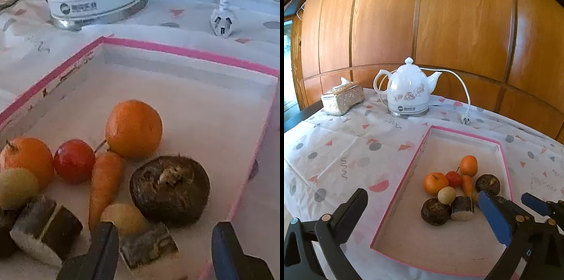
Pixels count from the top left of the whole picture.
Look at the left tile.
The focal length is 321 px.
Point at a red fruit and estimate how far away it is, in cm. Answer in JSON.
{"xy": [75, 162], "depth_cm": 19.9}
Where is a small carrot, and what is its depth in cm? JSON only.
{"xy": [105, 181], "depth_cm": 19.2}
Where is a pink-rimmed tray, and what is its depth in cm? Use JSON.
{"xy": [197, 62], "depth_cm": 28.2}
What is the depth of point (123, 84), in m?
0.29
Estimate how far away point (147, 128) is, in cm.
20.7
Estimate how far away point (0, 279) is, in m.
0.16
